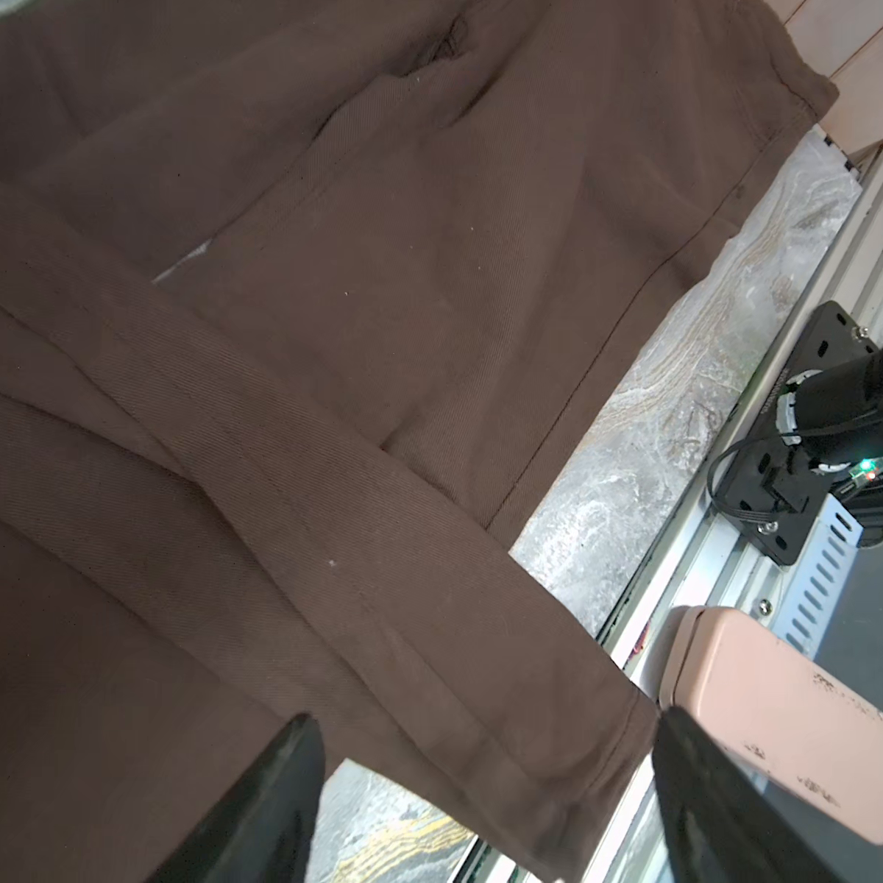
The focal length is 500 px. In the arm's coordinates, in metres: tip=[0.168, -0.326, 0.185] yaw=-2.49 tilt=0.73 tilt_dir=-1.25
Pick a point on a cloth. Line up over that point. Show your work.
Cloth: pixel (77, 669)
Going straight down, the gripper lands at: (389, 640)
Gap right in the image ~ -0.131 m
Gap up in the image ~ -0.007 m
Image right, in the arm's axes = (cos(yaw), sin(yaw)) = (cos(-2.49), sin(-2.49)) = (-0.795, -0.606)
Image up, in the arm's axes = (-sin(yaw), cos(yaw)) = (0.606, -0.795)
Move = gap right * image right + gap up * image up = -0.131 * (-0.795, -0.606) + (-0.007) * (0.606, -0.795) = (0.100, 0.085) m
Goal = tip + move = (0.168, -0.326) + (0.100, 0.085) = (0.268, -0.241) m
Distance to move = sqrt(0.100**2 + 0.085**2) = 0.131 m
Lined up before the move (within 0.02 m)? 0.131 >= 0.02, so no
